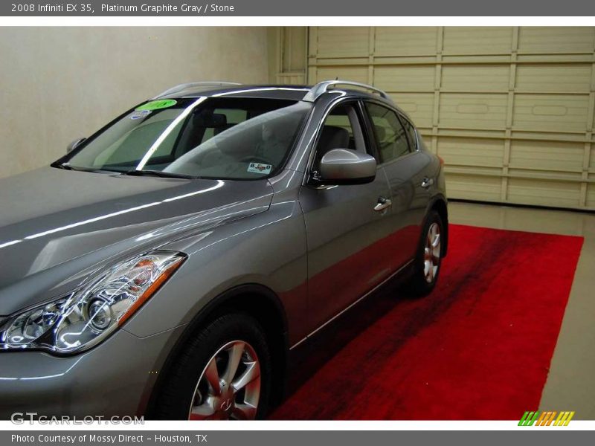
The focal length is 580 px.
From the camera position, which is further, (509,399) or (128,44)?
(128,44)

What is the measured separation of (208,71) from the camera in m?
8.59

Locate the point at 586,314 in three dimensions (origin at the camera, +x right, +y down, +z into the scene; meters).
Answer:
(1.98, 0.63, 3.99)

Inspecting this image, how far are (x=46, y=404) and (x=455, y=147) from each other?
330 inches

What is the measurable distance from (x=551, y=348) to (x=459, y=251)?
238 cm

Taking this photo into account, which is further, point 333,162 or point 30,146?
point 30,146

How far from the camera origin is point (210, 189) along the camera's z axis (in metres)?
2.33

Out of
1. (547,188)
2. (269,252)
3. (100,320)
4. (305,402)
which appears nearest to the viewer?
(100,320)

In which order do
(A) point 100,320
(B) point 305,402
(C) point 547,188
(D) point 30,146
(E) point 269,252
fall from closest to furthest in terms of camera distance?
(A) point 100,320, (E) point 269,252, (B) point 305,402, (D) point 30,146, (C) point 547,188

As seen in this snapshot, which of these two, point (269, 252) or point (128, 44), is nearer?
point (269, 252)

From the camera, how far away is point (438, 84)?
8.99 metres

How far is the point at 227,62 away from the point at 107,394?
8109 mm

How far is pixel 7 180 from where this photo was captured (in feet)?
8.83

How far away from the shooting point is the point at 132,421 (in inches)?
64.1

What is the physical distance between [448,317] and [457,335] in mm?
317

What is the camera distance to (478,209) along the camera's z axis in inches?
332

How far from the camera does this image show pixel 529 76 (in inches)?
331

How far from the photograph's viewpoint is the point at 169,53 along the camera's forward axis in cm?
772

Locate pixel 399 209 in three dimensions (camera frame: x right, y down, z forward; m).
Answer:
(0.58, -0.08, 3.31)

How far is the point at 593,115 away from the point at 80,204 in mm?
7911

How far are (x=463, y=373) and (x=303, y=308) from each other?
1117 millimetres

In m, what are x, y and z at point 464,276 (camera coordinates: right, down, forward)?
(1.39, 0.44, 4.84)

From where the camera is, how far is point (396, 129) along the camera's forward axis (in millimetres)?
3729
